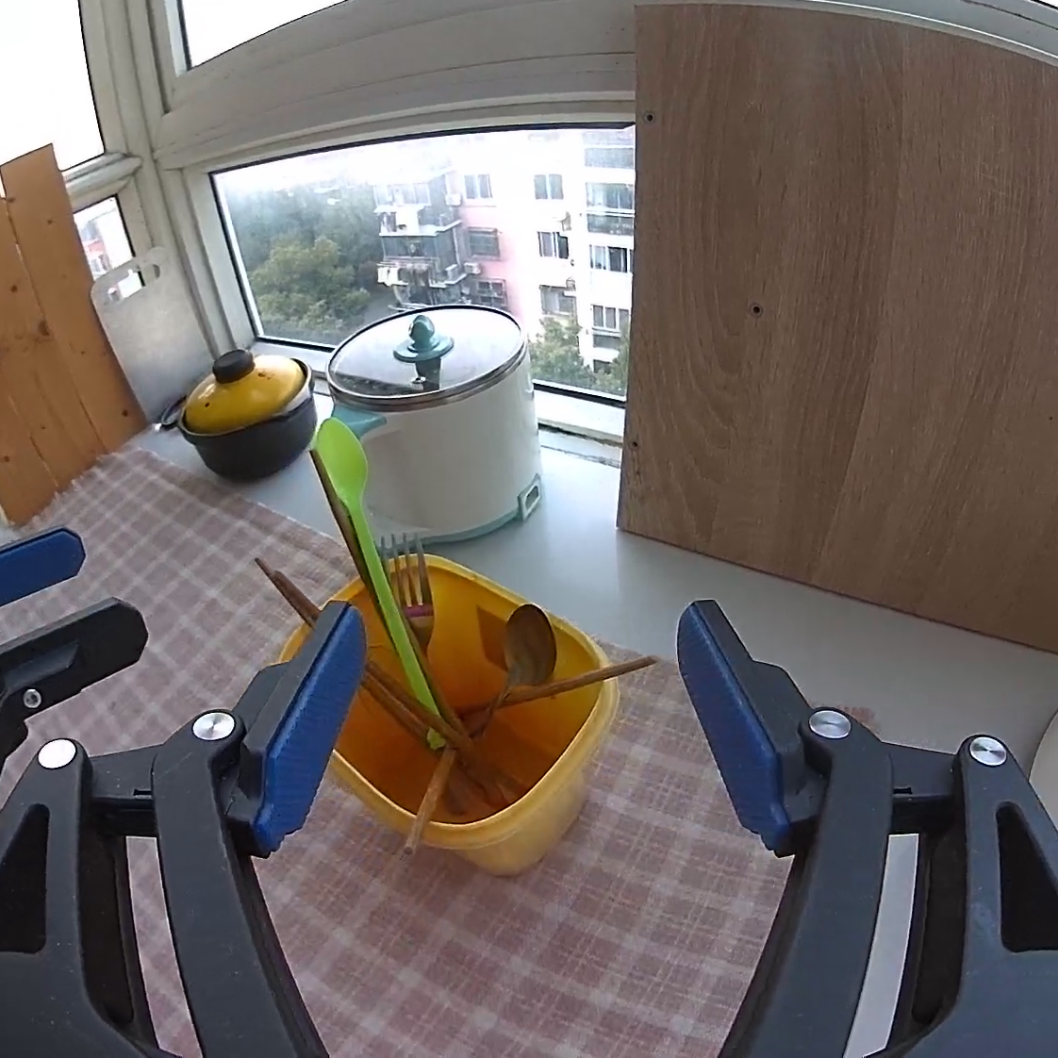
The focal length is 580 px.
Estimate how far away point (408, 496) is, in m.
0.452
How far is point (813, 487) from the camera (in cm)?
38.2
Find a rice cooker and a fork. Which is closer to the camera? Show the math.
Rice cooker: at (437, 388), depth ≈ 41.2 cm
Fork: at (416, 566), depth ≈ 28.9 cm
Comparison: 28.9 < 41.2
Closer to the camera: fork
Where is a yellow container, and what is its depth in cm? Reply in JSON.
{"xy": [546, 740], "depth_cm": 32.6}
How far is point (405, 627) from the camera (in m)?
0.275
